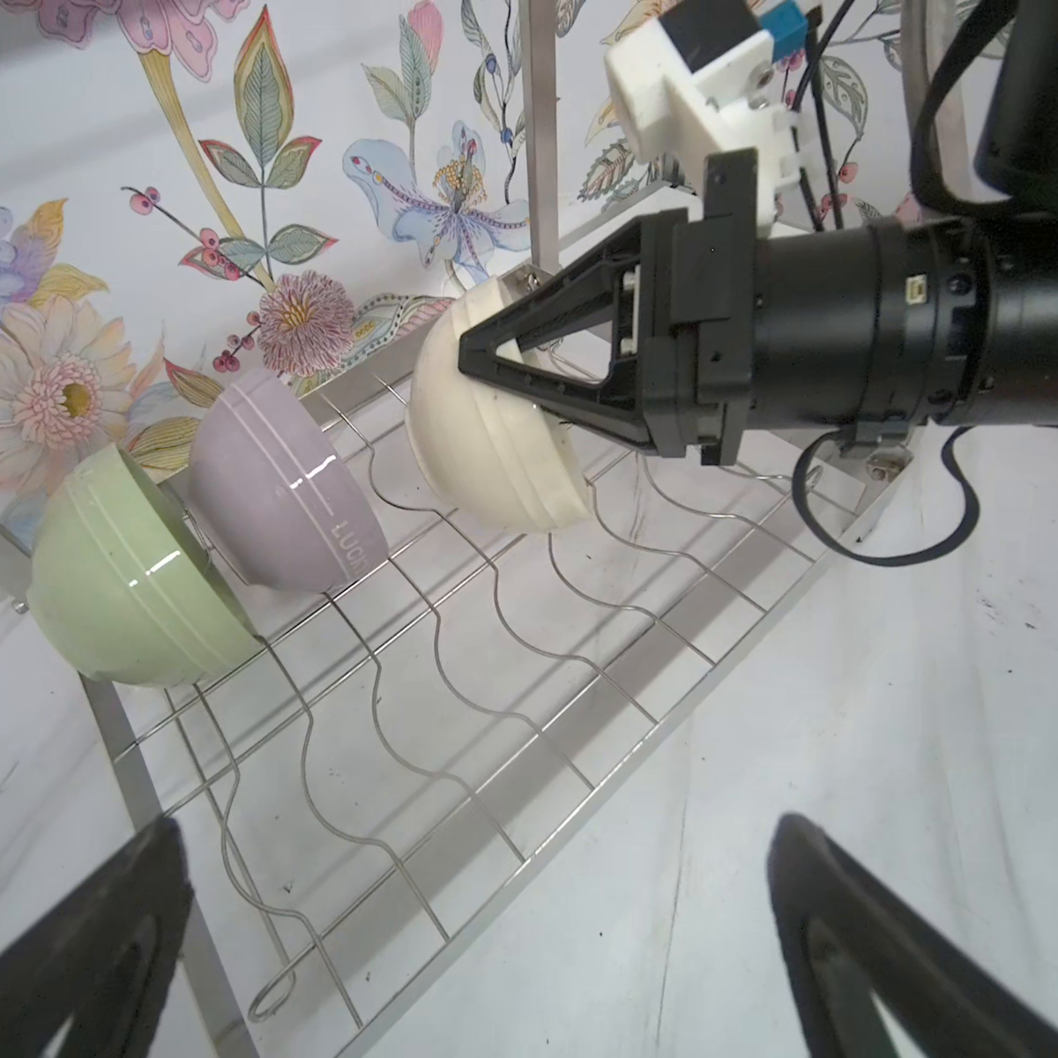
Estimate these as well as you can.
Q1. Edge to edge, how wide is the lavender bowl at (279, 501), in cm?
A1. 7 centimeters wide.

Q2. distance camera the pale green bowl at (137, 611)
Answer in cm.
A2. Close to 24 centimeters.

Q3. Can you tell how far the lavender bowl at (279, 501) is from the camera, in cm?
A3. Close to 26 centimeters.

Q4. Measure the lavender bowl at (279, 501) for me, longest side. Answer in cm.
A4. 10 centimeters or so.

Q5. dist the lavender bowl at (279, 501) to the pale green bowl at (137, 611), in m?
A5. That's roughly 0.07 meters.

